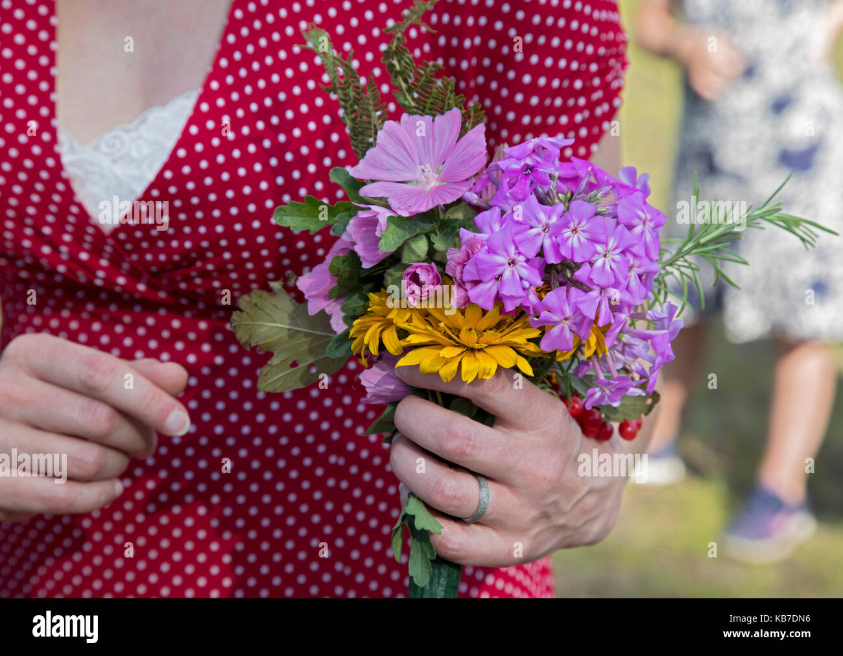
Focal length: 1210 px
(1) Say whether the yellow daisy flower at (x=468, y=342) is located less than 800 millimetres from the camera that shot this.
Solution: Yes.
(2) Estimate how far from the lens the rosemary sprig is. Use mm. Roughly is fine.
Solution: Maybe 627 millimetres.
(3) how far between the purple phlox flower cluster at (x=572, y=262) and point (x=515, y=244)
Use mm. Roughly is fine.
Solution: approx 31 millimetres
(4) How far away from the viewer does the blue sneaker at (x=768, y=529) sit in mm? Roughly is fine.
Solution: Close to 1636 millimetres.
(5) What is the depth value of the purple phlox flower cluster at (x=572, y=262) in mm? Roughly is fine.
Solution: It's about 561 millimetres away.
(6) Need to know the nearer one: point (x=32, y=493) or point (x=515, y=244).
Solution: That's point (x=515, y=244).
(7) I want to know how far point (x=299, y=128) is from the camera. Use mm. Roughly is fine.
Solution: 698 millimetres or so.
